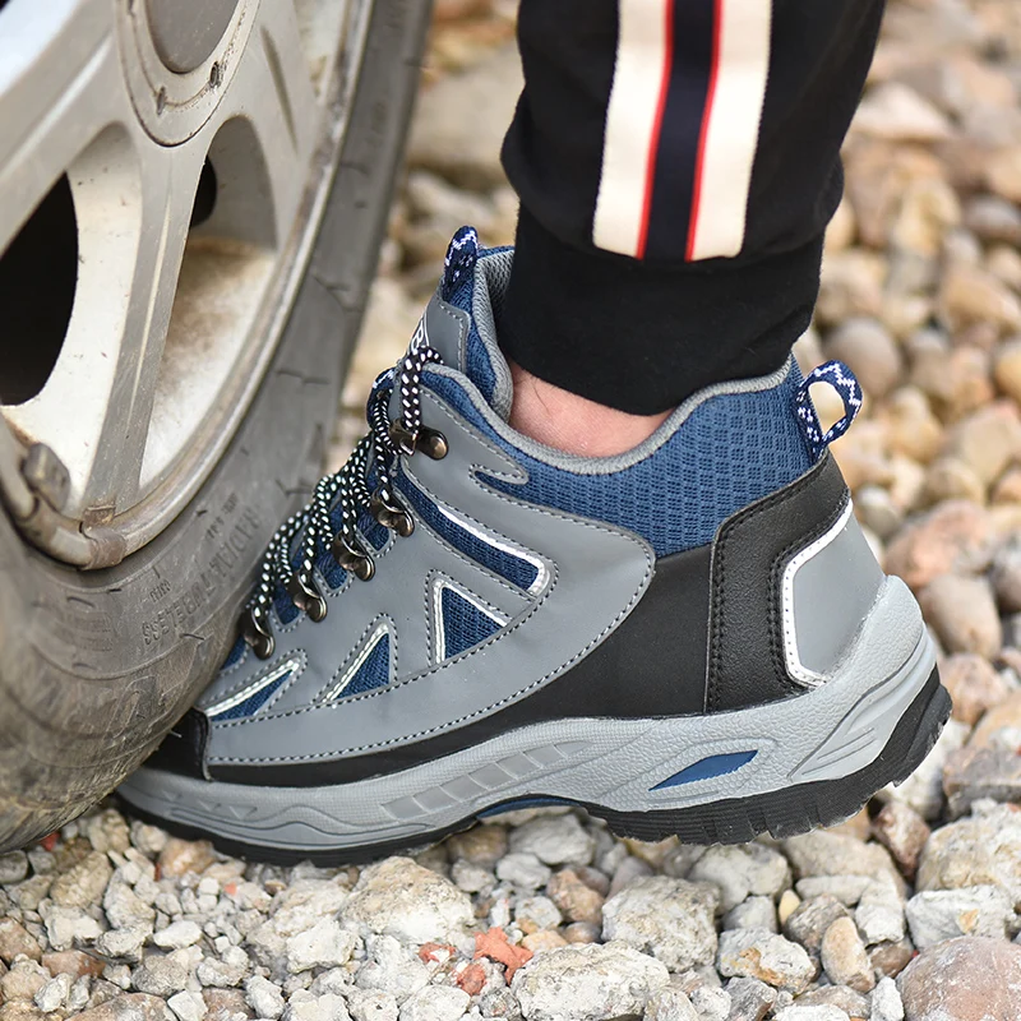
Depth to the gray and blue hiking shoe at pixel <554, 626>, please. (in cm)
approximately 68.7 cm
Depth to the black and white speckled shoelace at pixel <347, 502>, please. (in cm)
approximately 72.2 cm
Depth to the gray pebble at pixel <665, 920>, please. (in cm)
approximately 69.5 cm
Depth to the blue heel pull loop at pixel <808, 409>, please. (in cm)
approximately 68.3 cm
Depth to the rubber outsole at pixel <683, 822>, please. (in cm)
approximately 70.0 cm
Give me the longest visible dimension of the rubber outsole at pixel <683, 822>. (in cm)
approximately 27.3 cm
